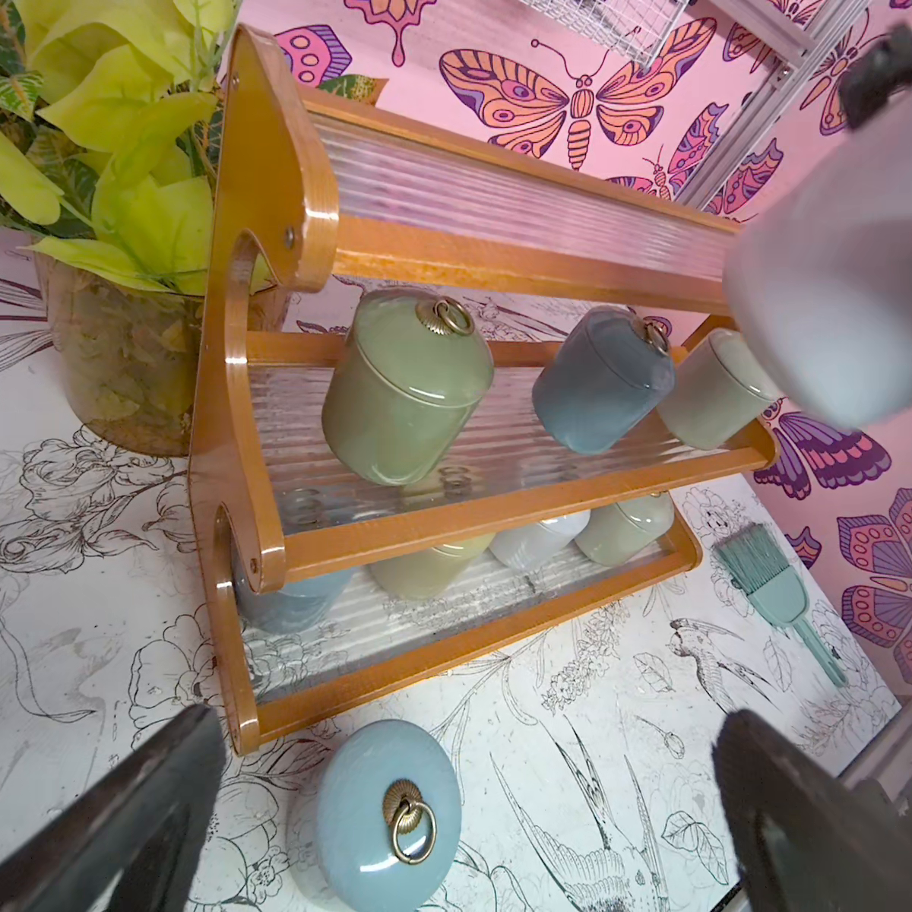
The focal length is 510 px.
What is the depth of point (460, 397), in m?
0.241
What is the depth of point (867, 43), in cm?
63.1
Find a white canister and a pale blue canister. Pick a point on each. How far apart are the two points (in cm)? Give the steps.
White canister: pixel (524, 549), depth ≈ 44.0 cm
Pale blue canister: pixel (606, 378), depth ≈ 32.7 cm
Offset in the image plane ≈ 13.0 cm
Depth offset = 44.0 - 32.7 = 11.3 cm
Total distance = √(offset in the image plane² + depth offset²) = √(13.0² + 11.3²) = 17.2 cm
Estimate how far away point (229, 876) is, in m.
0.285
